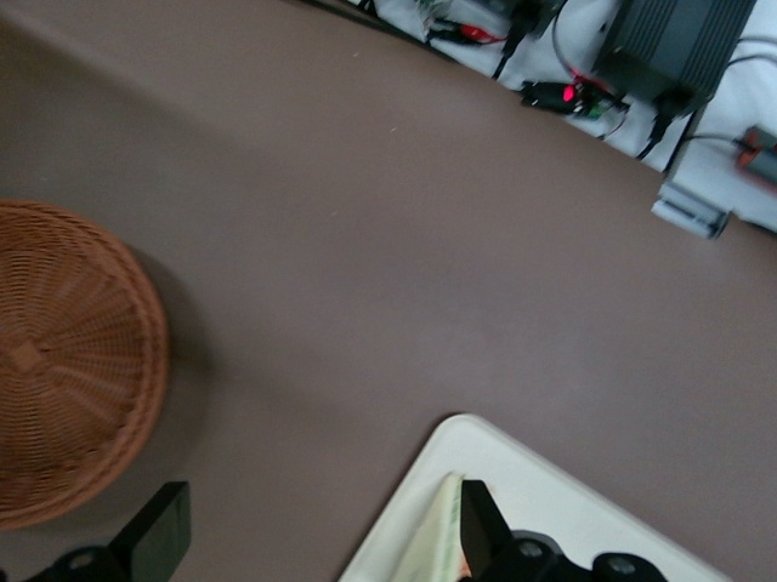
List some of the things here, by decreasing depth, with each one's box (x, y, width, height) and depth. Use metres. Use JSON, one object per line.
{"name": "white cutting board", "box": [340, 415, 391, 167], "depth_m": 0.483}
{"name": "brown wicker basket", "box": [0, 200, 168, 330], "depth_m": 0.458}
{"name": "black power supply", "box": [594, 0, 161, 158], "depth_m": 0.454}

